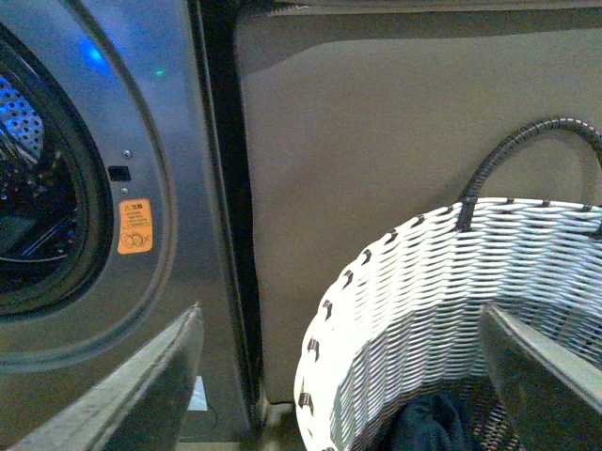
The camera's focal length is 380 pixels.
### Who's farther from the camera here, the white basket near (x=423, y=283) or the point at (x=356, y=303)? Reply in plain English.
Comparing how far the white basket near (x=423, y=283) and the point at (x=356, y=303) are from the camera, the farther is the white basket near (x=423, y=283).

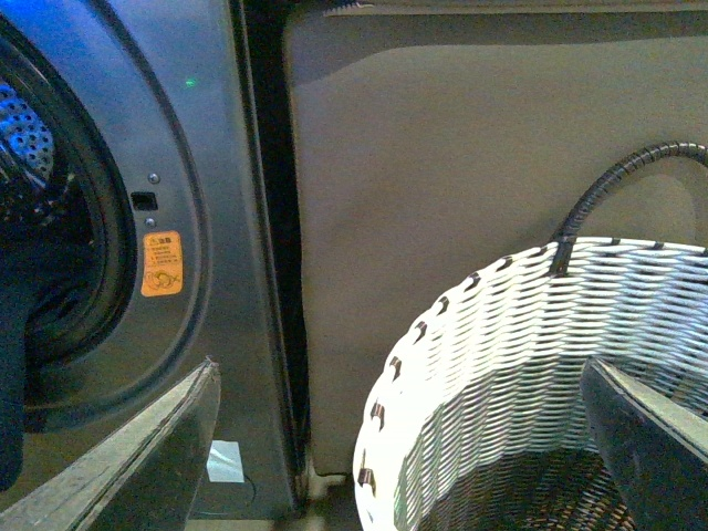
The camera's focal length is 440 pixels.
### Who's farther from the camera here, the point at (x=366, y=435) or the point at (x=376, y=340)? Reply in plain English.
Comparing how far the point at (x=366, y=435) and the point at (x=376, y=340) are from the camera, the farther is the point at (x=376, y=340).

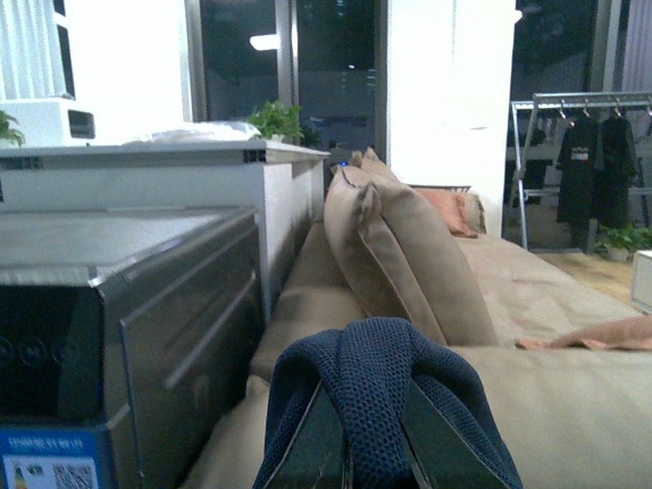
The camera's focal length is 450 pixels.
### Who's farther from the camera here, the point at (x=290, y=261) or the point at (x=131, y=413)? Reply in plain English.
Comparing how far the point at (x=290, y=261) and the point at (x=131, y=413) are from the camera, the farther is the point at (x=290, y=261).

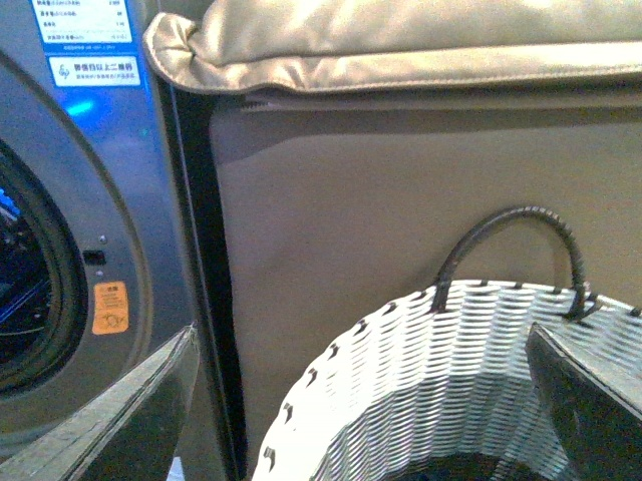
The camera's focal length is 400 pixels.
### Who's farther from the camera here, the point at (x=88, y=436) or the white woven basket near (x=451, y=372)? Reply in plain English.
Comparing how far the point at (x=88, y=436) and the white woven basket near (x=451, y=372) are from the camera, the farther is the white woven basket near (x=451, y=372).

